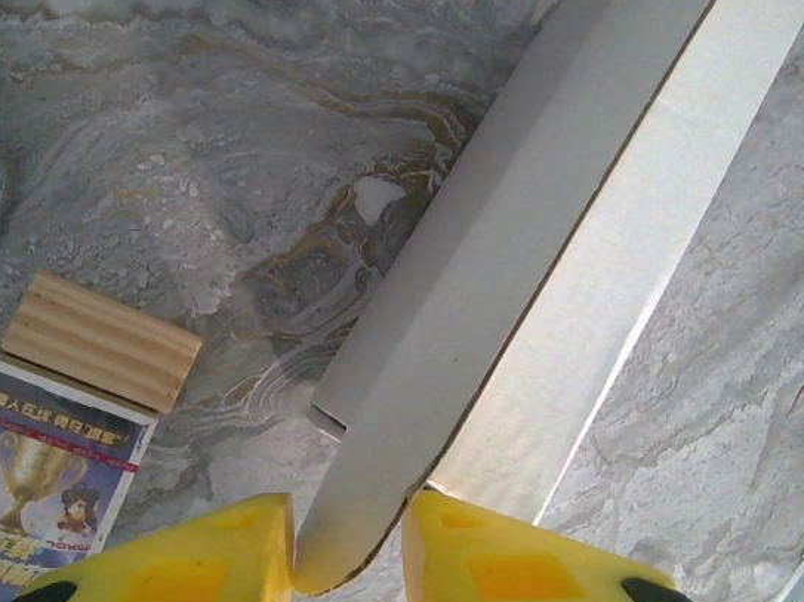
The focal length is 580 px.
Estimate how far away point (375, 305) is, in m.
0.23
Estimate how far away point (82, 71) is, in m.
0.21
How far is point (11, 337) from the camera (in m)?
0.19
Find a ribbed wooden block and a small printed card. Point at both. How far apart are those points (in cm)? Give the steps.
Ribbed wooden block: at (101, 339), depth ≈ 19.8 cm
Small printed card: at (12, 505), depth ≈ 18.7 cm
Offset in the image plane ≈ 5.9 cm
Depth offset = 19.8 − 18.7 = 1.1 cm
Straight-line distance = √(offset in the image plane² + depth offset²) = √(5.9² + 1.1²) = 6.0 cm
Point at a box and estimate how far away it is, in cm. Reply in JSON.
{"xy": [553, 231], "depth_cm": 10.4}
